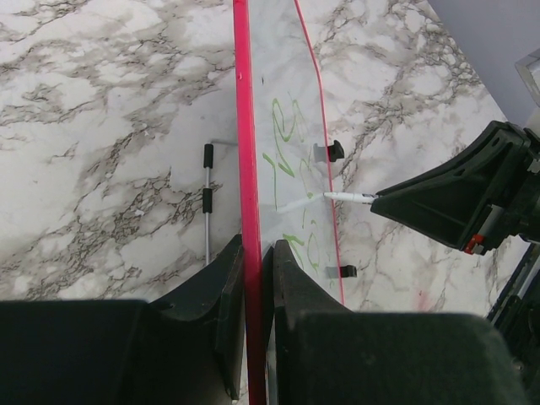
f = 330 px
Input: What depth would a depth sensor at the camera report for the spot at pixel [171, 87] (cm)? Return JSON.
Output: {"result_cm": 37.3}
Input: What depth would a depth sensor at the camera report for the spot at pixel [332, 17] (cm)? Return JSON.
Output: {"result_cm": 50.2}
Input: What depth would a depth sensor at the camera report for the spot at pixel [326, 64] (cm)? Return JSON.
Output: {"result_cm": 47.5}
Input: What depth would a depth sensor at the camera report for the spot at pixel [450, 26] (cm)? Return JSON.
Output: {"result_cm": 62.6}
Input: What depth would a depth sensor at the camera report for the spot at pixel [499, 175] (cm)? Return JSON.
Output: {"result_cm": 24.5}
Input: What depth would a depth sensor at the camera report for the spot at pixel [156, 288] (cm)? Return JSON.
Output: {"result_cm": 31.8}
